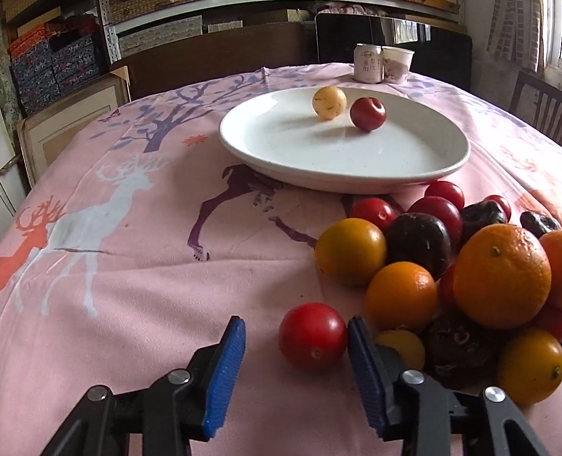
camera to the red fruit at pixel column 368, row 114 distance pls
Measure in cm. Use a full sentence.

The red fruit at pixel column 368, row 114 lies at roughly 29.1 cm from the camera.

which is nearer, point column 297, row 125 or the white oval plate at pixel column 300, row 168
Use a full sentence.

Of point column 297, row 125 and the white oval plate at pixel column 300, row 168, the one in front from the camera's view is the white oval plate at pixel column 300, row 168.

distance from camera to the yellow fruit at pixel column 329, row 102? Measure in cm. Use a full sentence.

The yellow fruit at pixel column 329, row 102 sits 31.5 cm from the camera.

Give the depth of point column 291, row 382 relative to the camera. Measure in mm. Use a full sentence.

The z-distance from the camera to point column 291, row 382 is 114 mm.

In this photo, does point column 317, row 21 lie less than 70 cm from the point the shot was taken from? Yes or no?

No.

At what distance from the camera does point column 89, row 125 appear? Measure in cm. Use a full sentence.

Seen from the camera, point column 89, row 125 lies at a depth of 54.4 cm.

